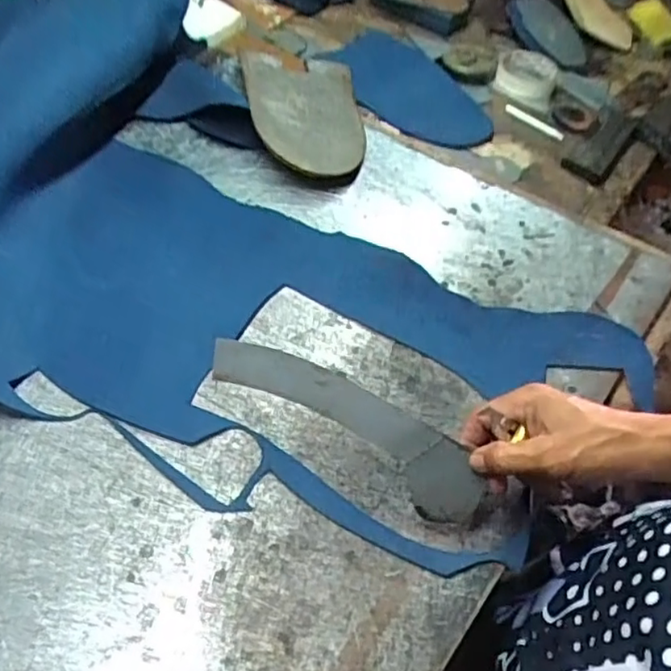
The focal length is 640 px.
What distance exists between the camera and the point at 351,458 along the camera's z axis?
521 mm

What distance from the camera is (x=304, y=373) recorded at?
0.472 metres

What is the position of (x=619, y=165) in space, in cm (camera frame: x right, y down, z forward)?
(36.0, -21.5, 80.9)

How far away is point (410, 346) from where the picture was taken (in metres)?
0.591

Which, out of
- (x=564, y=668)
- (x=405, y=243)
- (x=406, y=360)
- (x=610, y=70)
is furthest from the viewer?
(x=610, y=70)

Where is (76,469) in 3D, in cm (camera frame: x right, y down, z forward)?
(-20.4, 10.5, 50.2)

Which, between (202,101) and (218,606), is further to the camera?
(202,101)

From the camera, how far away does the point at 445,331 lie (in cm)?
59.4

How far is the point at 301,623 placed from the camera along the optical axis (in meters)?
0.445

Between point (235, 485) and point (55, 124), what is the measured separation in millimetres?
456

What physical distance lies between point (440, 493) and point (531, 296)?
24.5 centimetres

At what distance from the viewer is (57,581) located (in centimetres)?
45.1

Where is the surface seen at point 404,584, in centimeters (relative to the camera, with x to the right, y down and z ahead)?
(5.0, 18.0, 46.3)

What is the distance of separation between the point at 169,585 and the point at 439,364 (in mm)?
290

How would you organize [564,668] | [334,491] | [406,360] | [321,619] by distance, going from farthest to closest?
[406,360], [334,491], [321,619], [564,668]

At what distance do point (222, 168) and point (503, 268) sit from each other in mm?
330

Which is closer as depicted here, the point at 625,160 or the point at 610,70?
the point at 625,160

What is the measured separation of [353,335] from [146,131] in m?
0.380

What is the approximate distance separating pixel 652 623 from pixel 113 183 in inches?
25.94

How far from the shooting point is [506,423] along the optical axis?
0.453m

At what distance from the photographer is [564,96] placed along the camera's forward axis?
879 mm

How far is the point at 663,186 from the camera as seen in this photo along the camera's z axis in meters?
1.186

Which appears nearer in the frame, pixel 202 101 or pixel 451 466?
pixel 451 466
